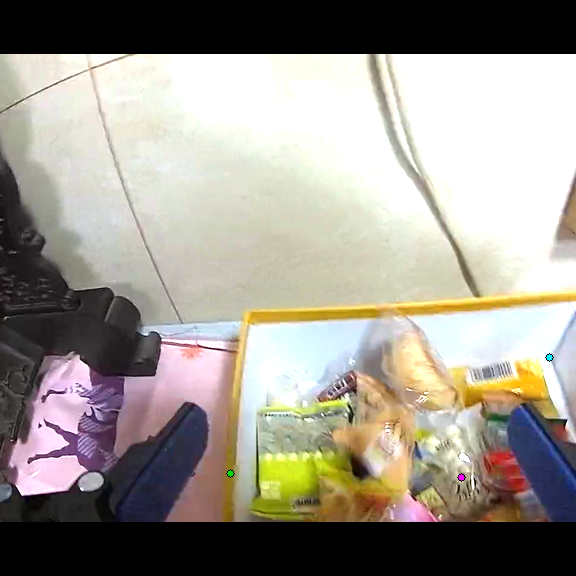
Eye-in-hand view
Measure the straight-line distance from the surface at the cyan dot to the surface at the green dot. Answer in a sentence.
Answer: A string stretched from the surface at the cyan dot to the surface at the green dot would measure 14.0 inches.
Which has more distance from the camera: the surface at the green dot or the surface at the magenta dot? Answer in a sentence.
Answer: Looking at the surface at the magenta dot and the surface at the green dot, the one further back is the surface at the magenta dot.
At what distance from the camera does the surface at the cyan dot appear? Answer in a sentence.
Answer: The surface at the cyan dot is at a depth of 13.2 inches.
